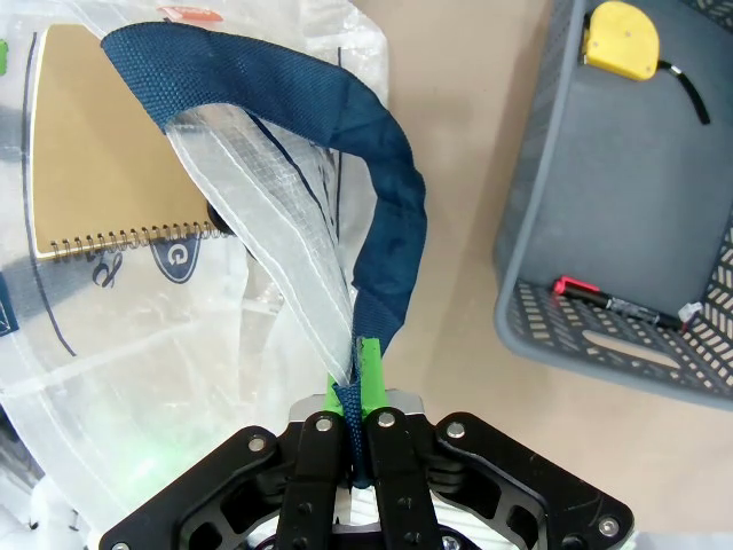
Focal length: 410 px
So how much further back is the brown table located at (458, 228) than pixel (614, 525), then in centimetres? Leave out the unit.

26.2

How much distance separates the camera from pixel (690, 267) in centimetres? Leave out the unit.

29.3

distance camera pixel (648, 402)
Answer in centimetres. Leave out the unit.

32.7

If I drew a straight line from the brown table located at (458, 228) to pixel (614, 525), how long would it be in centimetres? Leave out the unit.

27.9

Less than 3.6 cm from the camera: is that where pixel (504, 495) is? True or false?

false

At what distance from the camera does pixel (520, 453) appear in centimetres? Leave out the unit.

8.9

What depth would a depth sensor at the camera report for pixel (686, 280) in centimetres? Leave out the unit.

29.6

